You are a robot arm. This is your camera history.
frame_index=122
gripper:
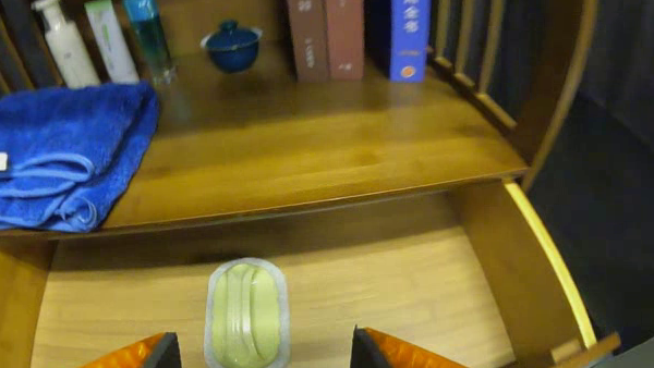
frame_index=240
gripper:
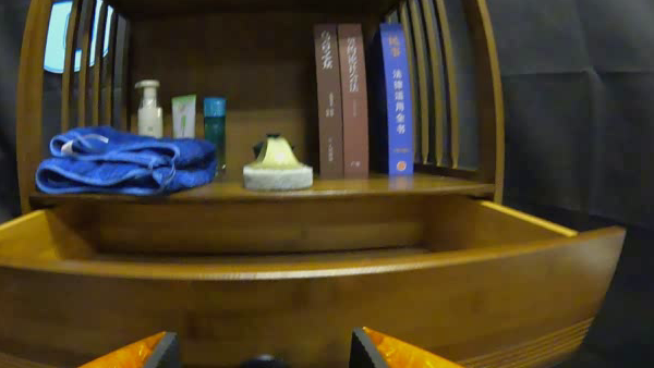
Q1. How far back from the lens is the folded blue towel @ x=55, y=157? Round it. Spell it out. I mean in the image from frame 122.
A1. Twenty-two centimetres.

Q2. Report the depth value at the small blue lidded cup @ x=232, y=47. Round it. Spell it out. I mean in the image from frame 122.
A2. Thirty-eight centimetres.

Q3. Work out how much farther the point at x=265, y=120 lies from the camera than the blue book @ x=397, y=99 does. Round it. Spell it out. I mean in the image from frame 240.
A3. Fifteen centimetres.

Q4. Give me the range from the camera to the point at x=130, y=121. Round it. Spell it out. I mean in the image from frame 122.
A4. Twenty-seven centimetres.

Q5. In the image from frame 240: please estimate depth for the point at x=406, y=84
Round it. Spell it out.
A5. Fifty-two centimetres.

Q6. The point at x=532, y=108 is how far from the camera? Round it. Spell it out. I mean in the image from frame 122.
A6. Twenty-five centimetres.

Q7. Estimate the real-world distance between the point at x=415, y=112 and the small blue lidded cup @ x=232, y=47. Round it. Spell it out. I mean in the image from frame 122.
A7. Twenty-two centimetres.

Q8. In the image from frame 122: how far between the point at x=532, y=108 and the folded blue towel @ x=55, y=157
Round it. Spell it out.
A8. Thirty-eight centimetres.

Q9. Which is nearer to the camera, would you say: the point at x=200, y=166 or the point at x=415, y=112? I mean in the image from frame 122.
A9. The point at x=200, y=166.

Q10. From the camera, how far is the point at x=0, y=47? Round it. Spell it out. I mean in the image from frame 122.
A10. Twenty-seven centimetres.

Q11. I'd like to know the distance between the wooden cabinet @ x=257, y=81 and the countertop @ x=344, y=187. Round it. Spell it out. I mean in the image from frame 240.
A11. Forty centimetres.

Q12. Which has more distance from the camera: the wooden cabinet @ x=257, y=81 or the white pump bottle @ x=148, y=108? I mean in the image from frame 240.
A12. The wooden cabinet.

